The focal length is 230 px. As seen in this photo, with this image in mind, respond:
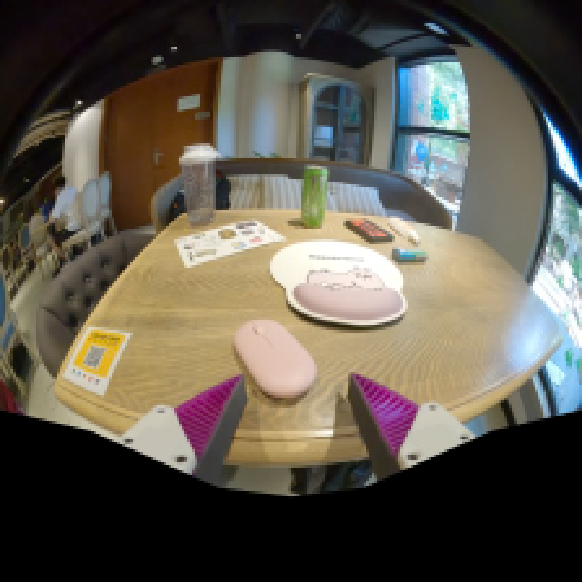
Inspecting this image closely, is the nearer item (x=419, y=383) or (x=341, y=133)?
(x=419, y=383)

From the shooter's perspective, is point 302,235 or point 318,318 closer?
point 318,318

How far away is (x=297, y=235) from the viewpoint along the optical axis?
1.626 ft

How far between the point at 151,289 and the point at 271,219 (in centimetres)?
36.0

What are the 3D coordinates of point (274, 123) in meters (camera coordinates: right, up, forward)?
(-0.215, 2.071, 2.251)

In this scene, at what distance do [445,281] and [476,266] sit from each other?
21.2 cm

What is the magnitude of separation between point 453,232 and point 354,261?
0.59 m

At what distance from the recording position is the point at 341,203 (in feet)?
4.16

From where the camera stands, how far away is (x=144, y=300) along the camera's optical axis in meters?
0.29

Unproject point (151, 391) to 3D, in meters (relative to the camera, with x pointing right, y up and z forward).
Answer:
(-0.141, -0.102, 0.181)

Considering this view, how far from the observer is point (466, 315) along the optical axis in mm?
289

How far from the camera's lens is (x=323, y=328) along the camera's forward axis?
26.7 cm

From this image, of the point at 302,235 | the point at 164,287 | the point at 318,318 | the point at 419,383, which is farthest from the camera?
the point at 302,235

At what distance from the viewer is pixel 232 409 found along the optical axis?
0.12 m

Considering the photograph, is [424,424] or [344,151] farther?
[344,151]

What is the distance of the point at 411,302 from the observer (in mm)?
313

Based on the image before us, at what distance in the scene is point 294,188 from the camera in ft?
4.08

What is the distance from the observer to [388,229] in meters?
0.58

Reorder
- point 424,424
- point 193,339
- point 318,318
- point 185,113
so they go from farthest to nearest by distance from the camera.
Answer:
point 185,113, point 318,318, point 193,339, point 424,424

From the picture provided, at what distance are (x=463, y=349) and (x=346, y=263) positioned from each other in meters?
0.25

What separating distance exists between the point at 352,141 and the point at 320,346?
2893 millimetres

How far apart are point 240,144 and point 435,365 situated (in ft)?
9.68

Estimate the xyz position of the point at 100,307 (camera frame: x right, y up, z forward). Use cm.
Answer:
(-31.6, -2.9, 27.1)
